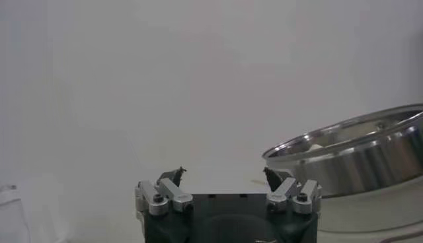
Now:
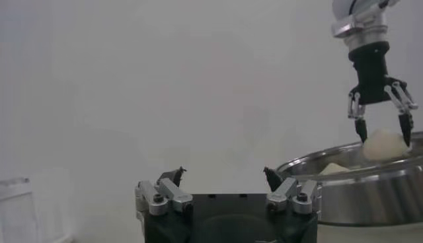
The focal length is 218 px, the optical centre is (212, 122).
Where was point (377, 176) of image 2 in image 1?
[353, 149]
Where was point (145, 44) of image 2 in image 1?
[127, 41]
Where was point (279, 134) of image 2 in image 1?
[265, 122]
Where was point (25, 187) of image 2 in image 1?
[12, 195]
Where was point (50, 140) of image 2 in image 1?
[35, 144]
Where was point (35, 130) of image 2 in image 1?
[18, 135]
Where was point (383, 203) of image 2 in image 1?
[358, 172]
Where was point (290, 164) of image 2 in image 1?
[276, 148]
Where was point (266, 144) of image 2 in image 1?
[253, 133]
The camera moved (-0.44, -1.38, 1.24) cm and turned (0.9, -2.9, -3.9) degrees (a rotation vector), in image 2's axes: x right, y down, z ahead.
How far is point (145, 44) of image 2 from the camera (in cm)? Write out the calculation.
Same point in image 1: (127, 41)
Lens distortion: small
With the camera's turn undone = (127, 41) rotated by (-0.9, 2.9, 3.9) degrees = (145, 41)
Shift in y = 41 - 44 = -3 px, too small to triangulate
Estimated depth ≈ 70.9 cm
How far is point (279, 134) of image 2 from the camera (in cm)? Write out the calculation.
Same point in image 1: (265, 122)
Lens distortion: small
With the camera's turn undone = (265, 122) rotated by (-0.9, 2.9, 3.9) degrees = (277, 129)
Shift in y = 129 - 134 = -5 px, too small to triangulate
Estimated depth ≈ 72.4 cm
